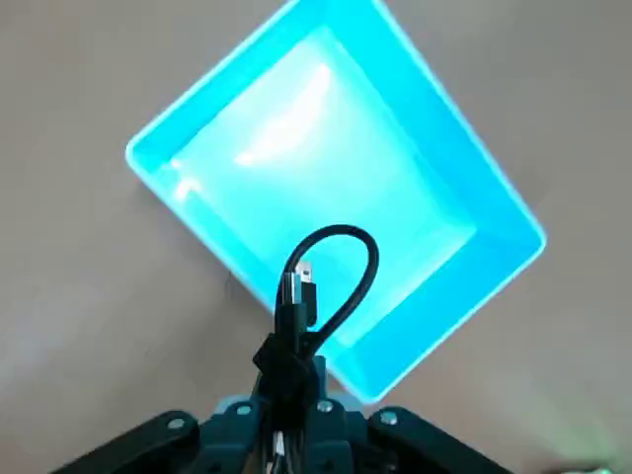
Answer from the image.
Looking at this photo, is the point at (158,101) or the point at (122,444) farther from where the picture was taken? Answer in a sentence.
Of the two, the point at (158,101) and the point at (122,444), the farther is the point at (158,101).
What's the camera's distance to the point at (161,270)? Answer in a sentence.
Relative to the camera, the point at (161,270) sits at a depth of 0.416 m.
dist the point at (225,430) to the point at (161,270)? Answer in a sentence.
Going straight from the point at (225,430) to the point at (161,270) covers 0.348 m.
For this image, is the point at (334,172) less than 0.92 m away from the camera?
yep
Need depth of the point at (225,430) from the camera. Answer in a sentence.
The distance between the lens and the point at (225,430) is 0.100 m.
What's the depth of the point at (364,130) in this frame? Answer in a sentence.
The camera sees the point at (364,130) at a depth of 0.423 m.
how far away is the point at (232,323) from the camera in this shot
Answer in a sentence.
The point at (232,323) appears at a camera distance of 0.437 m.
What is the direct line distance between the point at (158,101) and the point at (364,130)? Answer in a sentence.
The Euclidean distance from the point at (158,101) to the point at (364,130) measures 0.219 m.
